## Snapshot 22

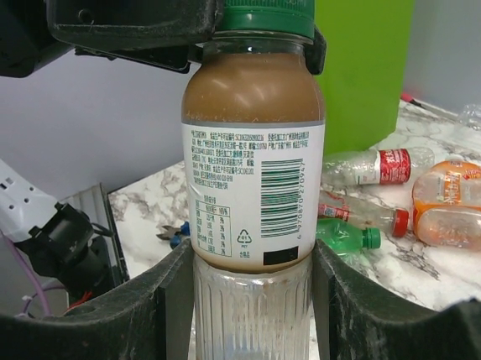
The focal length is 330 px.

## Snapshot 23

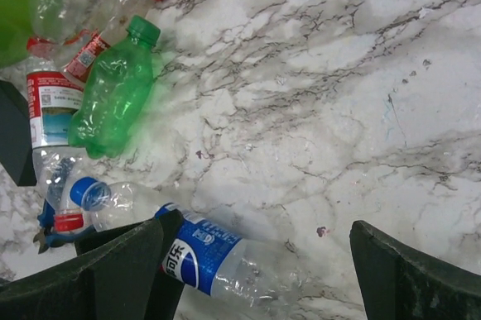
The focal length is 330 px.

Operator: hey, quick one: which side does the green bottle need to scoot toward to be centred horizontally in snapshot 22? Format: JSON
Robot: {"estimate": "left"}
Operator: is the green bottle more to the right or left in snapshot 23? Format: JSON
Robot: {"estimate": "left"}
